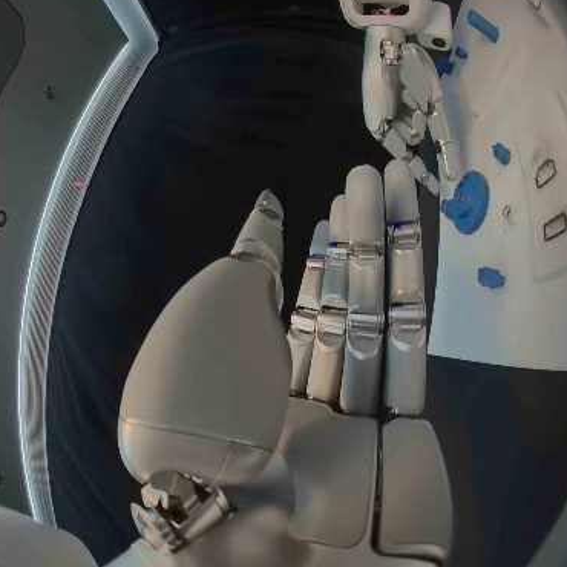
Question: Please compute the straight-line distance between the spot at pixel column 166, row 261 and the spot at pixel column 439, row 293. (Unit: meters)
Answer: About 0.786 meters

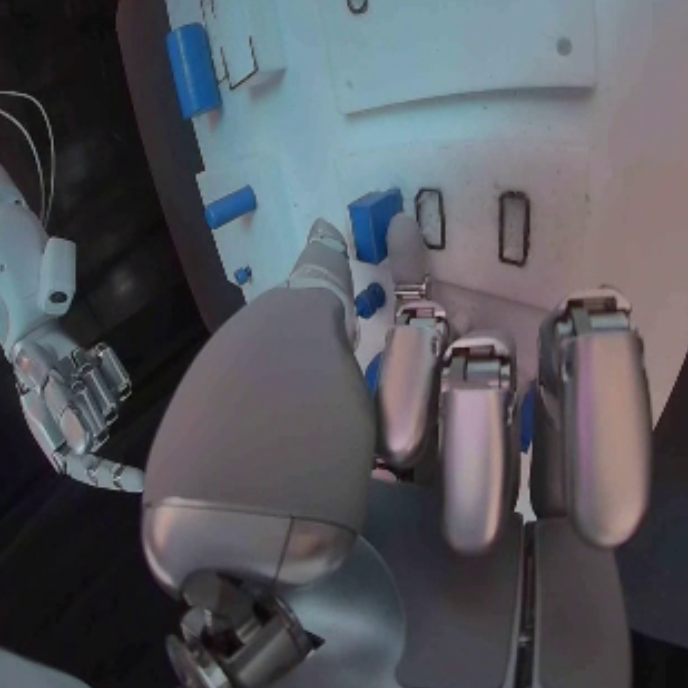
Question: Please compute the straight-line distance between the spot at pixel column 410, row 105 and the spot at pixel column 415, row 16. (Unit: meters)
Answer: About 0.032 meters

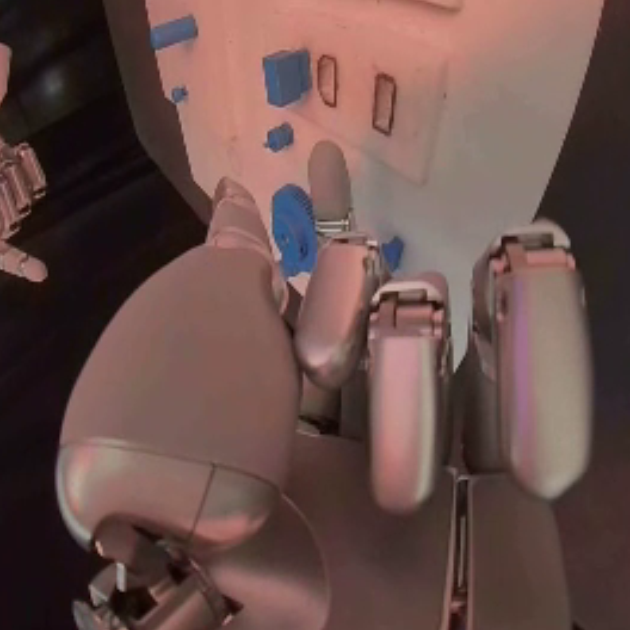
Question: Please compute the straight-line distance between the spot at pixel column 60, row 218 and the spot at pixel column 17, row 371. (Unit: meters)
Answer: About 0.424 meters

